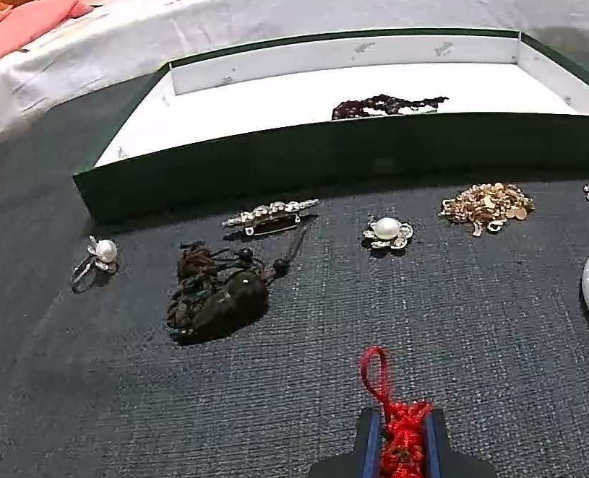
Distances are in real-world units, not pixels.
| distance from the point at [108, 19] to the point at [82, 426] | 869 millimetres |
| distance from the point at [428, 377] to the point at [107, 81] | 669 millimetres |
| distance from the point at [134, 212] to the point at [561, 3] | 629 millimetres |
